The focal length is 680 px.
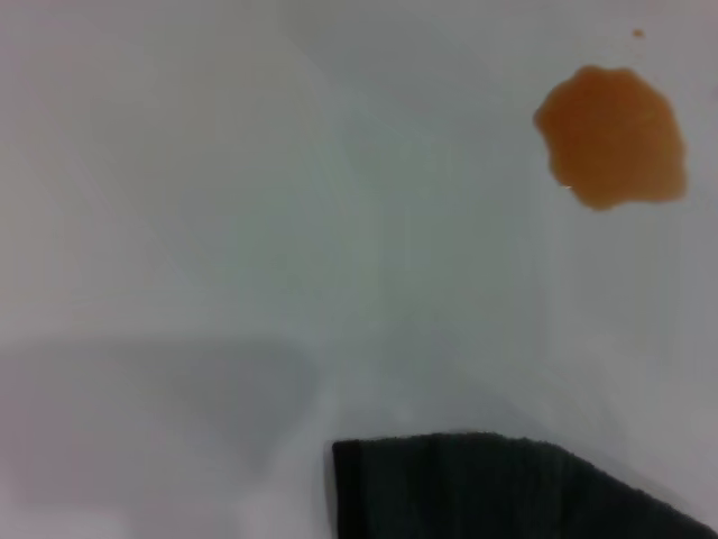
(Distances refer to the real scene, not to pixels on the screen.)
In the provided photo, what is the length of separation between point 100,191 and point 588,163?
0.185 metres

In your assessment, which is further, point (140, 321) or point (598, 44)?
point (598, 44)

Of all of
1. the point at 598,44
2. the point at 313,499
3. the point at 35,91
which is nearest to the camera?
the point at 313,499

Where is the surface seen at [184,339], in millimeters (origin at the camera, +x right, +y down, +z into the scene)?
(-56, 23, 230)

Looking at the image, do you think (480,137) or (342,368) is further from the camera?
(480,137)

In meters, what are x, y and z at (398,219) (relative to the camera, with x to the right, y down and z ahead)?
(0.018, -0.020, 0.254)

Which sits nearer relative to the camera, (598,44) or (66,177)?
(66,177)

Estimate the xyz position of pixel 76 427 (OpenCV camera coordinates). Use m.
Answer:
(-0.086, 0.049, 0.216)

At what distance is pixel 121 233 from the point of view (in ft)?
0.782

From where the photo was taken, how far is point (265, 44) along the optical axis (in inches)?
10.64

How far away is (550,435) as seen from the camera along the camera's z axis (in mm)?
236

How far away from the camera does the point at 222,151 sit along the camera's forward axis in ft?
0.831

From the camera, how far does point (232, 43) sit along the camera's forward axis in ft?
0.881

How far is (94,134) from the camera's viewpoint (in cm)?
24.9

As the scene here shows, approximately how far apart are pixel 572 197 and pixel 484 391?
8.6 centimetres

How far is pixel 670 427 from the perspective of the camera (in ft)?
0.797

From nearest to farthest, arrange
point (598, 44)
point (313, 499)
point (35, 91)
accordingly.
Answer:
point (313, 499) < point (35, 91) < point (598, 44)

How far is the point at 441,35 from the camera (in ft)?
0.929

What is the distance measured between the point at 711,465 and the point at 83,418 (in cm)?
21.2

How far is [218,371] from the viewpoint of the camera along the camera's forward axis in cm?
22.8

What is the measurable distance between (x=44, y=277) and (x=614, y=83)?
0.765ft

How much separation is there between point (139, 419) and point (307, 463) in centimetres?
5.6

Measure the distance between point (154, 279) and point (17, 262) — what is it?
0.044 metres
